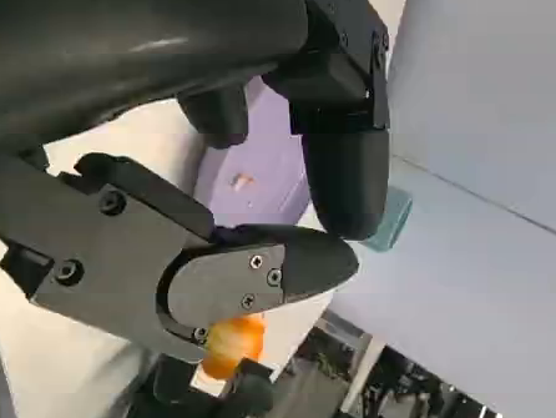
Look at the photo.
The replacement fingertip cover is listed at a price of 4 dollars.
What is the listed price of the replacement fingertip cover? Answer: The listed price is 4 dollars.
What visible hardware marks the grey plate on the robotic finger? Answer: The grey plate is marked by several small screw heads.
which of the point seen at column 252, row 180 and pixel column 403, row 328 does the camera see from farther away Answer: Pixel column 403, row 328.
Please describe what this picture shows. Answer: A dark robotic hand with jointed fingers reaches over a pale surface holding a purple item, a teal object and an orange object, with a cluttered area visible beyond.
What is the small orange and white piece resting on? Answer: The purple surface
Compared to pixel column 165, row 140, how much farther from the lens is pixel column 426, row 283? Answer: 483 mm.
